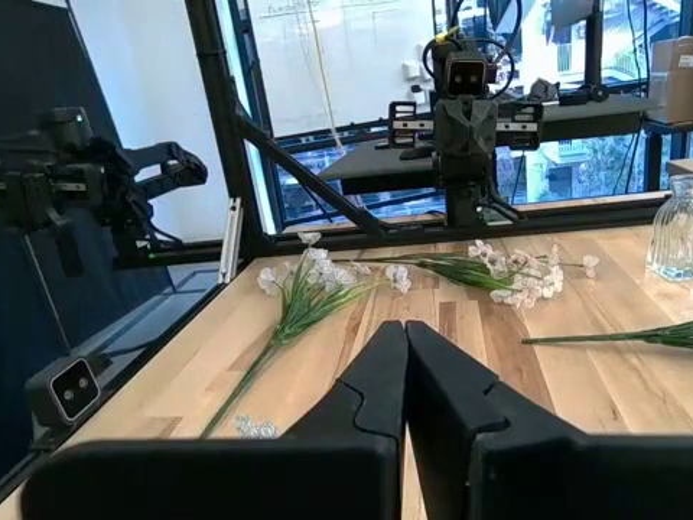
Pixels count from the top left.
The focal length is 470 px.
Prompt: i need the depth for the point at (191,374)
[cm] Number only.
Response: 47.8

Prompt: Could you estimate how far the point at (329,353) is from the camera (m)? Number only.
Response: 0.477

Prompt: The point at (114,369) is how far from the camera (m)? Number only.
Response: 0.486

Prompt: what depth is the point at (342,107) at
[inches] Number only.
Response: 124.2

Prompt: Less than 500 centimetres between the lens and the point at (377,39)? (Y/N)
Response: Y

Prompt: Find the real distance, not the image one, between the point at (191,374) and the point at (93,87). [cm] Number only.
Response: 276.4

